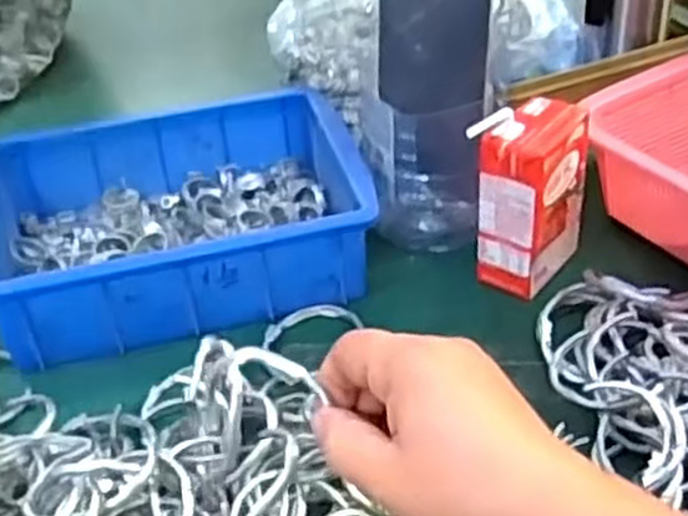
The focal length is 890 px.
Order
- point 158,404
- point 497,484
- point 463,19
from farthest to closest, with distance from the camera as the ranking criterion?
point 463,19, point 158,404, point 497,484

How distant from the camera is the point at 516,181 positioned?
0.514 meters

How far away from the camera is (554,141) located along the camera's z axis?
1.682ft

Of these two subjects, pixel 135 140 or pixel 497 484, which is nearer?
pixel 497 484

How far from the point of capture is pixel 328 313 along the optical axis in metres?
0.554

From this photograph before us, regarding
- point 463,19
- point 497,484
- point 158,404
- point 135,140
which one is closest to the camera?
point 497,484

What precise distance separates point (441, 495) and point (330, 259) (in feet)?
0.847

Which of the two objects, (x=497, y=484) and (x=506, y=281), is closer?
(x=497, y=484)

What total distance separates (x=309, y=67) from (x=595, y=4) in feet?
0.775

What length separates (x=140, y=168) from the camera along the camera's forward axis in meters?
0.648

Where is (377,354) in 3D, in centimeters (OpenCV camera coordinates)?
(1.2, 3.6, 33.1)

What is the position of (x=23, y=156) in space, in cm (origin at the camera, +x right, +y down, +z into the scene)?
(-22.6, -7.2, 63.0)

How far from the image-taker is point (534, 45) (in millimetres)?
718

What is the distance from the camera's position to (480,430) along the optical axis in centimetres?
30.2

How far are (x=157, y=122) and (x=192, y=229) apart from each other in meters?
0.086

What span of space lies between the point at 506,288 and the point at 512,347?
0.163 feet

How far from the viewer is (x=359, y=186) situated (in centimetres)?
55.2

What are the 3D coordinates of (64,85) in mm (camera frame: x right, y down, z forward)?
(-263, -162, 839)

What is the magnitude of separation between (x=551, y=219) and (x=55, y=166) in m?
0.348

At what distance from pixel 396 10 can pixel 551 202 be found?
158 millimetres

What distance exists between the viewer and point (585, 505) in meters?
0.291

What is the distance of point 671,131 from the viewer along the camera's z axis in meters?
0.646

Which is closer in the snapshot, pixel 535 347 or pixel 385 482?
pixel 385 482
